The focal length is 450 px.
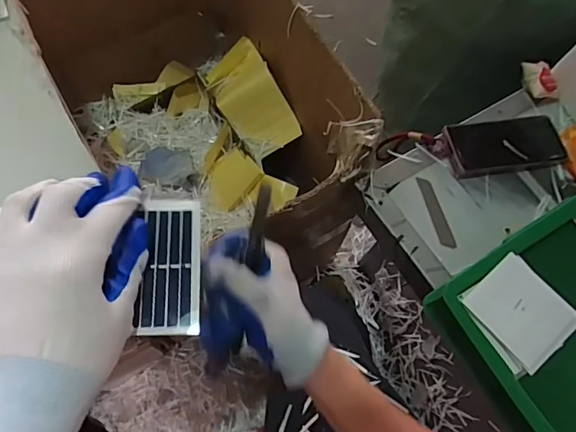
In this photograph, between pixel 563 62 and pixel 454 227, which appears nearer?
pixel 454 227

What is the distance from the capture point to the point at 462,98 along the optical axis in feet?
3.01

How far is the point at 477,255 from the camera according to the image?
1.921 ft

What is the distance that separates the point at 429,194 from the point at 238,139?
0.39 meters

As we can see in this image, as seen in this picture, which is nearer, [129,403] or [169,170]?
[169,170]

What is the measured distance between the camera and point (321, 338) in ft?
1.15

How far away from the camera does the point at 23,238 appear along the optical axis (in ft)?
0.75

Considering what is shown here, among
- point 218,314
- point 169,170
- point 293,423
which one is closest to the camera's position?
point 218,314

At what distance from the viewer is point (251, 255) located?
1.108ft

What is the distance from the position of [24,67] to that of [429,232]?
0.49 meters

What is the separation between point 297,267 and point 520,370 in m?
0.52

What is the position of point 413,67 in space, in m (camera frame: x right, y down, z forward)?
(0.268, -0.320, 0.988)

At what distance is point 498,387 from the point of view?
479 millimetres

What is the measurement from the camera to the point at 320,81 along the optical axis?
709 mm

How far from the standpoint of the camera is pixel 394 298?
109.1 cm

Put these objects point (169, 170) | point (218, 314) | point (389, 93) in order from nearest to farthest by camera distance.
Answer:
1. point (218, 314)
2. point (169, 170)
3. point (389, 93)

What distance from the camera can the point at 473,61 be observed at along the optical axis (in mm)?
870

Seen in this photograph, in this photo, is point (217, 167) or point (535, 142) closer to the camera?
point (535, 142)

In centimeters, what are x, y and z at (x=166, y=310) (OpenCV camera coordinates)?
(-7.8, 6.0, 27.8)

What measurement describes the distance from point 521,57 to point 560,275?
0.36 m

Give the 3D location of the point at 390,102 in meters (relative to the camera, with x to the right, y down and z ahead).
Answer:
(0.241, -0.269, 1.087)

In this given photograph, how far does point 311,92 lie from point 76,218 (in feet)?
1.94

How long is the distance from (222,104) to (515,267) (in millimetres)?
598
